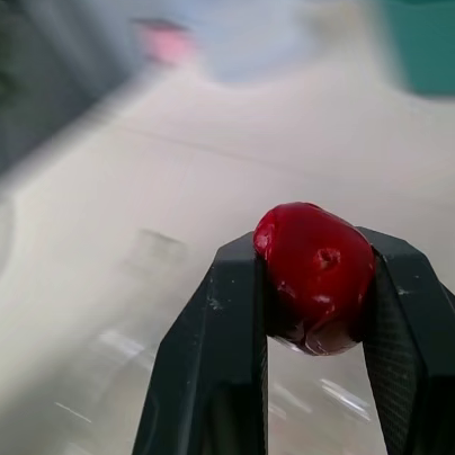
[INFO] true width of the single red cherry: 18 millimetres
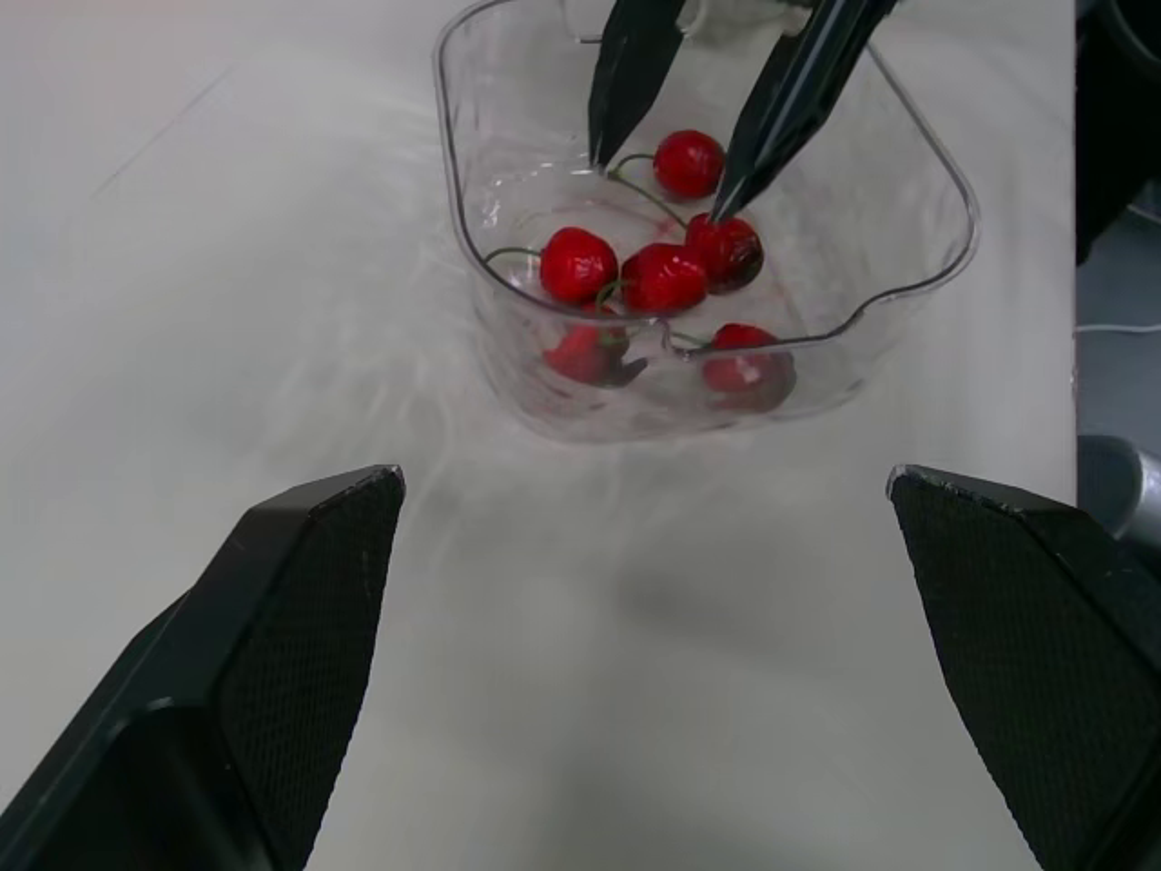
[INFO] true width of the cherries: 31 millimetres
